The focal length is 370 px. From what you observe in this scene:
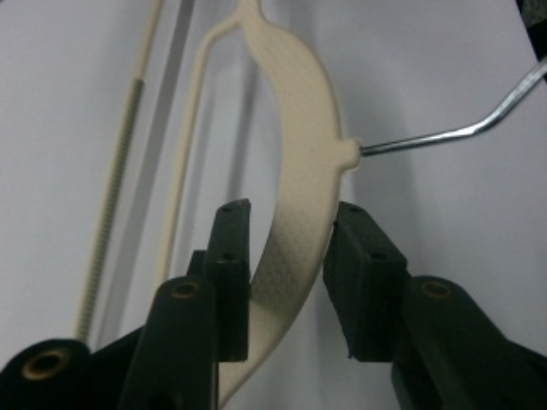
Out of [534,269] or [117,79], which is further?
[117,79]

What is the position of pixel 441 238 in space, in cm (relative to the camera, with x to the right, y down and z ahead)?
(5.3, 1.0, 11.8)

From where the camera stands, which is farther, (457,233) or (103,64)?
(103,64)

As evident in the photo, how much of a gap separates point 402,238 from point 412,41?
0.081 metres

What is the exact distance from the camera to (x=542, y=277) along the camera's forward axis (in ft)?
0.339

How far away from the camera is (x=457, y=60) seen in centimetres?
13.7

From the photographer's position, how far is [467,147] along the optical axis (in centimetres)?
12.5

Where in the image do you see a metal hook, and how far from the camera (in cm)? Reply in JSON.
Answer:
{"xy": [452, 134], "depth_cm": 12.9}

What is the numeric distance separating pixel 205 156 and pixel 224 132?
1.5 centimetres

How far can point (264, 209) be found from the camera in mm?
149

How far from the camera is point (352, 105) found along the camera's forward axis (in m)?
0.151

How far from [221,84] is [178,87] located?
32 millimetres

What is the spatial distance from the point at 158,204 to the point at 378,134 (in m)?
0.109

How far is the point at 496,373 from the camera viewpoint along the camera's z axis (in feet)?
0.170

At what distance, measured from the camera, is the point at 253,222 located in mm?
150

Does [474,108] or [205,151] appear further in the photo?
[205,151]

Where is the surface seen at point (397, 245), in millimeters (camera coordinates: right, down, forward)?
(41, 13, 124)

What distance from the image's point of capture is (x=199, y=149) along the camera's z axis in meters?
0.183
